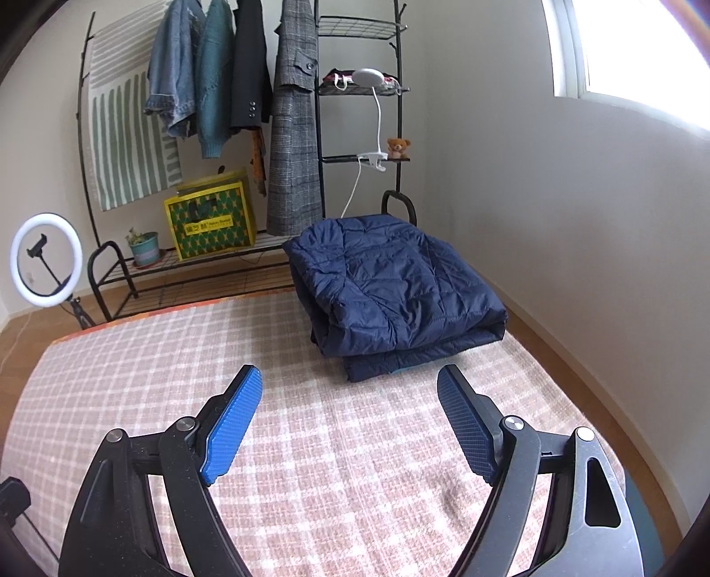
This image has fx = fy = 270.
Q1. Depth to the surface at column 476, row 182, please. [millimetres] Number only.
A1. 1128

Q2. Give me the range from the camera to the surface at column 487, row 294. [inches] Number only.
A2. 14.9

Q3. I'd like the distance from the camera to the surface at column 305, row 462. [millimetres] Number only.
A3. 265

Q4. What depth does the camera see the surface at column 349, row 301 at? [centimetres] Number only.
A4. 33.2

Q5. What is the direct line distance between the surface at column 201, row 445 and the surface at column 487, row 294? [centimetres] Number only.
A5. 40.1

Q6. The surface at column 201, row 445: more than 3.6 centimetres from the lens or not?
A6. yes

